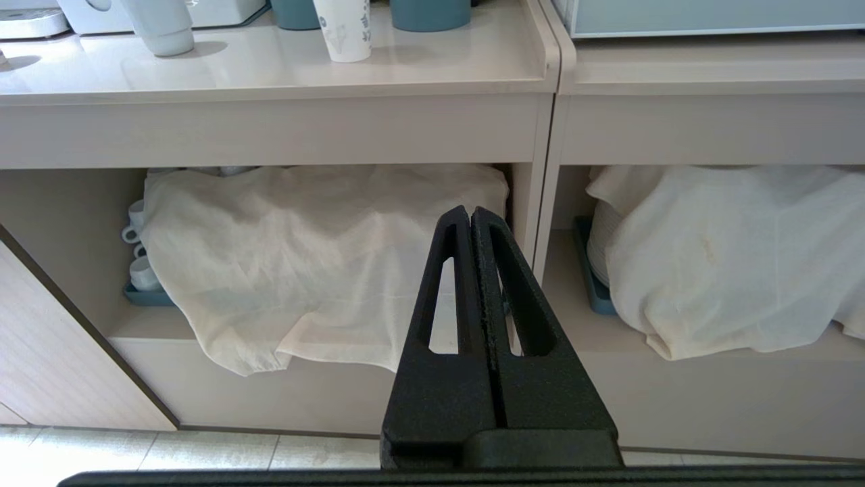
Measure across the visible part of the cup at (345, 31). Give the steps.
Actual size ≈ 5.6 cm
Edges: (322, 31), (370, 31)
Size in pixels = 370 − 322 = 48 px
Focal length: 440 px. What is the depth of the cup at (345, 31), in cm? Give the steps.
Depth = focal length × actual size / size in pixels = 440 × 5.6 / 48 = 51.3 cm
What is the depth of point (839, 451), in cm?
94.0
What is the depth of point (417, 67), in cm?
51.6
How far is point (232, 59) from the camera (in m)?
0.578
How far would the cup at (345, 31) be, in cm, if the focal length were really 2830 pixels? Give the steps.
Depth = focal length × actual size / size in pixels = 2830 × 5.6 / 48 = 330.2 cm
